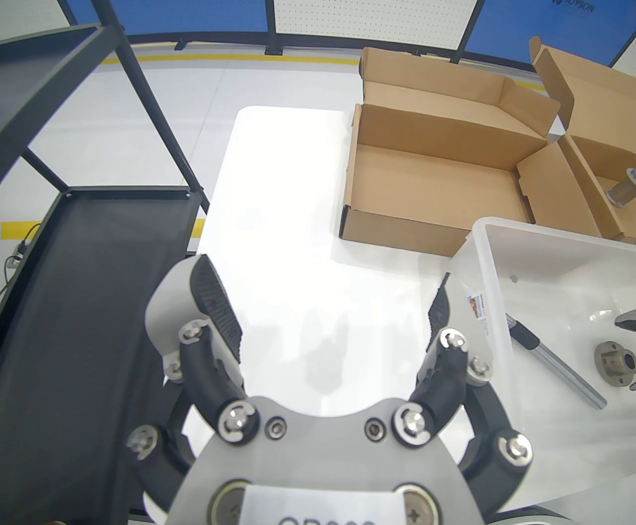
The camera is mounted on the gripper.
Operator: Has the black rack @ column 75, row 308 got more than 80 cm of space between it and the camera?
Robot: No
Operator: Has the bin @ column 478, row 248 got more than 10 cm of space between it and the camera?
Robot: Yes
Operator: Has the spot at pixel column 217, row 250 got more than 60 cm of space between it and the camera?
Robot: No
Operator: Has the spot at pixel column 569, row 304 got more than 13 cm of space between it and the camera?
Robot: Yes
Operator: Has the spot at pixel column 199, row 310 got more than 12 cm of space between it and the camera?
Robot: No
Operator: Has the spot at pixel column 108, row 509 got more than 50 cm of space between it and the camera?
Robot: No
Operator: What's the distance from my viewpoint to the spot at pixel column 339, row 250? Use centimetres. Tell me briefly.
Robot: 32.1 cm, roughly.
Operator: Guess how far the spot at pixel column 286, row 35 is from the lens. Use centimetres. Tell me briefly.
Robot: That's 169.1 cm.
